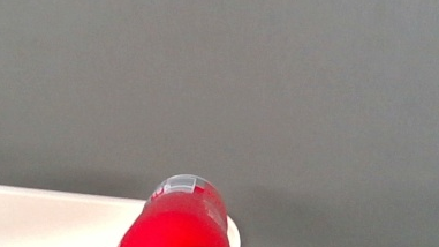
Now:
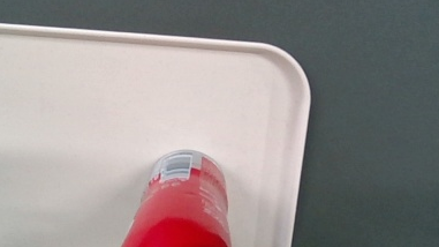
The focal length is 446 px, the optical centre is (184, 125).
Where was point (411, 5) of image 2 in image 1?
[304, 184]
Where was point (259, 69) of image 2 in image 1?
hidden
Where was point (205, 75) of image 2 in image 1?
hidden
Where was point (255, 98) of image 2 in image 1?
hidden
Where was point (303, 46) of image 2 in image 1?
[237, 207]
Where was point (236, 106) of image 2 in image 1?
hidden
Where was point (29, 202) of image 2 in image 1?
out of view
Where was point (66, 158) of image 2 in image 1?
out of view
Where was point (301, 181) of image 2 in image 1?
out of view
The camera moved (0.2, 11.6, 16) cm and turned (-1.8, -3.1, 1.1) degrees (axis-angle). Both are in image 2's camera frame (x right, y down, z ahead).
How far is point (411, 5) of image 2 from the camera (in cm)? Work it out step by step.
In image 1: (304, 184)
Lens distortion: small
With the camera's turn undone = (304, 184) rotated by (1.8, 3.1, -1.1) degrees = (331, 168)
Parallax in y = 168 − 5 = 163 px
Pixels from centre = 168 − 125 = 43 px
Depth = (focal length × move down − pixels from centre × move ahead) ÷ parallax = (446 × 11.6 − 43 × 16) ÷ 163 = (5173.6 − 688) ÷ 163 = 4485.6 ÷ 163 = 27.5 cm
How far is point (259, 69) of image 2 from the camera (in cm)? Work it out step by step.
In image 1: hidden, so can't triangulate
Depth by eye ≈ 27.9 cm
